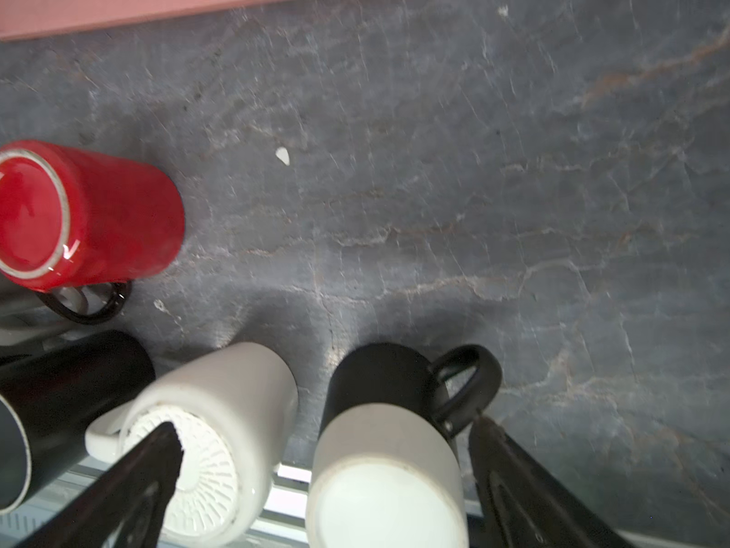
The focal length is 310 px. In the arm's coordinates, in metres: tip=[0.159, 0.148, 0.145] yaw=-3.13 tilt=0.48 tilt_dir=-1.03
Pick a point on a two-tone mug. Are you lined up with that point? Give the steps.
Two-tone mug: at (385, 450)
Spot straight below the gripper: (367, 325)
Error right in the image ≈ 0.018 m
Error up in the image ≈ -0.025 m
Image right, in the arm's axes = (cos(yaw), sin(yaw)) = (cos(-3.13), sin(-3.13)) = (-1.000, -0.012)
Image up, in the arm's axes = (-sin(yaw), cos(yaw)) = (0.012, -1.000)
Move = error right × image right + error up × image up = 0.018 × (-1.000, -0.012) + (-0.025) × (0.012, -1.000) = (-0.018, 0.025) m
Target = tip + move = (0.159, 0.148) + (-0.018, 0.025) = (0.141, 0.173) m
Length of the move = √((-0.018)² + 0.025²) = 0.031 m
Lined up (within 0.02 m)? 0.031 ≥ 0.02, so no
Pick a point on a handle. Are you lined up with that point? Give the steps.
Handle: at (470, 387)
Spot straight below the gripper: (367, 325)
Error right in the image ≈ 0.059 m
Error up in the image ≈ -0.013 m
Image right, in the arm's axes = (cos(yaw), sin(yaw)) = (cos(-3.13), sin(-3.13)) = (-1.000, -0.012)
Image up, in the arm's axes = (-sin(yaw), cos(yaw)) = (0.012, -1.000)
Move = error right × image right + error up × image up = 0.059 × (-1.000, -0.012) + (-0.013) × (0.012, -1.000) = (-0.059, 0.012) m
Target = tip + move = (0.159, 0.148) + (-0.059, 0.012) = (0.100, 0.160) m
Length of the move = √((-0.059)² + 0.012²) = 0.060 m
Lined up (within 0.02 m)? 0.060 ≥ 0.02, so no
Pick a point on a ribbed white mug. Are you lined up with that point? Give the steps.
Ribbed white mug: at (234, 403)
Spot straight below the gripper: (367, 325)
Error right in the image ≈ -0.065 m
Error up in the image ≈ -0.026 m
Image right, in the arm's axes = (cos(yaw), sin(yaw)) = (cos(-3.13), sin(-3.13)) = (-1.000, -0.012)
Image up, in the arm's axes = (-sin(yaw), cos(yaw)) = (0.012, -1.000)
Move = error right × image right + error up × image up = -0.065 × (-1.000, -0.012) + (-0.026) × (0.012, -1.000) = (0.065, 0.027) m
Target = tip + move = (0.159, 0.148) + (0.065, 0.027) = (0.224, 0.175) m
Length of the move = √(0.065² + 0.027²) = 0.070 m
Lined up (within 0.02 m)? 0.070 ≥ 0.02, so no
